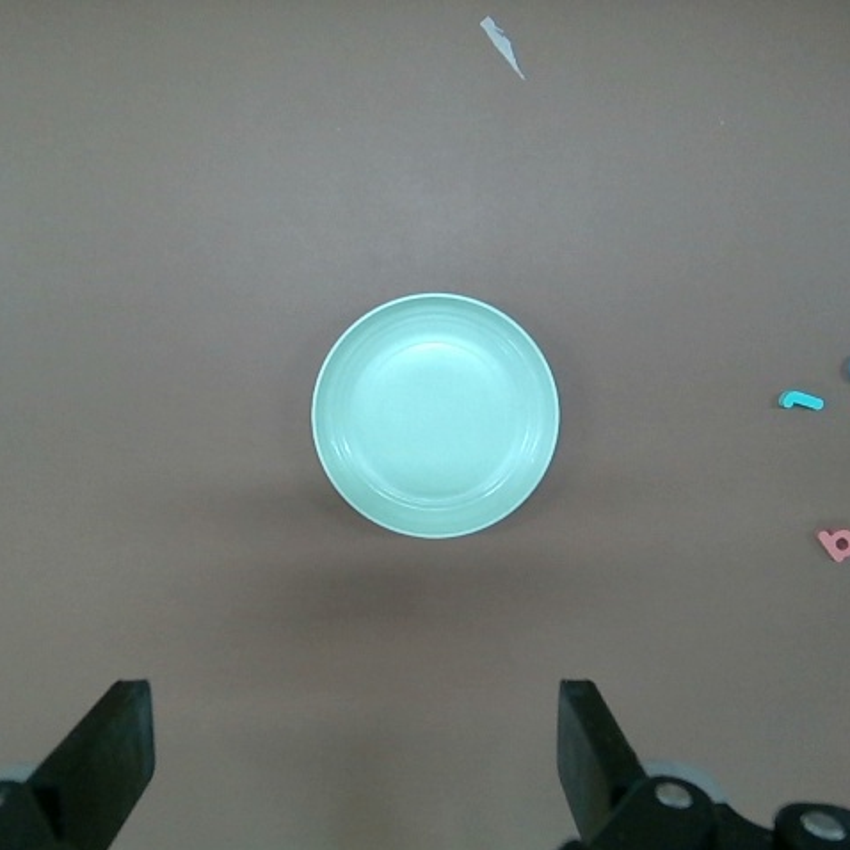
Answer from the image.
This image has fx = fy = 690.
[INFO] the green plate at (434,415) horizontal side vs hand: Right.
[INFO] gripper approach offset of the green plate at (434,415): 0.41 m.
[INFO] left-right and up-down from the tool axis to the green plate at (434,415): Right: 0.04 m; up: 0.04 m.
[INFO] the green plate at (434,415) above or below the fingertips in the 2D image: Above.
